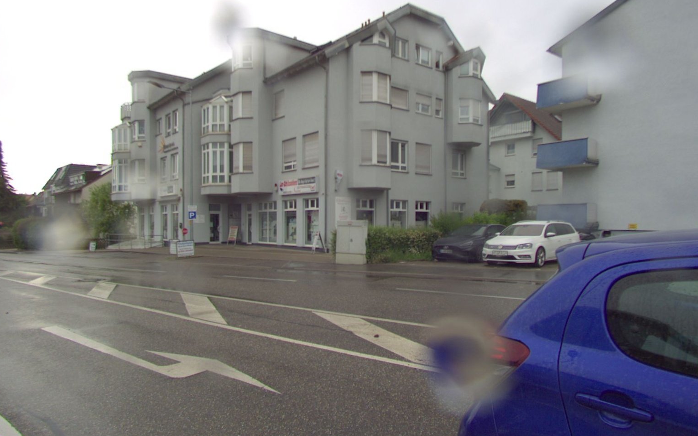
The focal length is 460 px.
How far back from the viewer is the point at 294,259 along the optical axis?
1985 centimetres

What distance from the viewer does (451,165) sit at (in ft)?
92.5

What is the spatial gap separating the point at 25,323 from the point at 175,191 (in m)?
22.9

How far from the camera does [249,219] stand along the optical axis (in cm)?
2855

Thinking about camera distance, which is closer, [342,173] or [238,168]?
[342,173]

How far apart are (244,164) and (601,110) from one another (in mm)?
17555

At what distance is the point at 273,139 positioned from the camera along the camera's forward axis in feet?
85.1

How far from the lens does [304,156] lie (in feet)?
77.8

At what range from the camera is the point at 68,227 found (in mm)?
44428

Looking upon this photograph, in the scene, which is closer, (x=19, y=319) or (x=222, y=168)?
(x=19, y=319)

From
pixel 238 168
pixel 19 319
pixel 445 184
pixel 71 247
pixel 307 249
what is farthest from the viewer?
pixel 71 247

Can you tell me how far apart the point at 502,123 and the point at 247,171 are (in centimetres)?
2663

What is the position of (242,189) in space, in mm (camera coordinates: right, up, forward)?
(-6034, 1596, 25343)

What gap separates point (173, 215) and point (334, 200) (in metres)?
13.6

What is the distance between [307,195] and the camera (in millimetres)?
23257

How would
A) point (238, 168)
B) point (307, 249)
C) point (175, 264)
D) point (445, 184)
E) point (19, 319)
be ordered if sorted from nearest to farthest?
1. point (19, 319)
2. point (175, 264)
3. point (307, 249)
4. point (238, 168)
5. point (445, 184)

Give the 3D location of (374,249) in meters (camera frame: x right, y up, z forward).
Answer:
(0.93, -1.14, 16.82)

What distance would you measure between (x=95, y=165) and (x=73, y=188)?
42.4 feet

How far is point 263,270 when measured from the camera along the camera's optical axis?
15.8 meters

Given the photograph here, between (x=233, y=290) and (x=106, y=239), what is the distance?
3385 centimetres

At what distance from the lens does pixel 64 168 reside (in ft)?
235

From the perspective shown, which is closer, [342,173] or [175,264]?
[175,264]

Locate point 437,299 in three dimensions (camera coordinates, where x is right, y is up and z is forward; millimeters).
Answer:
(1683, -1524, 8840)
